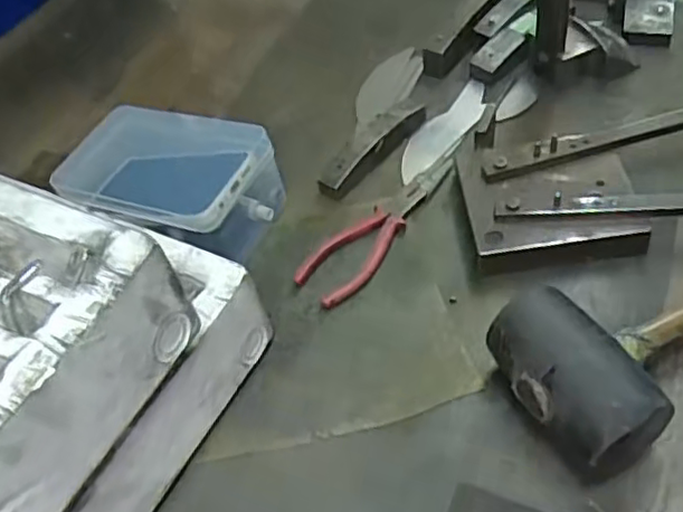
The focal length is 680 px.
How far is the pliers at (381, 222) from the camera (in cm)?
59.8
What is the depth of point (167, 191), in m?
0.569
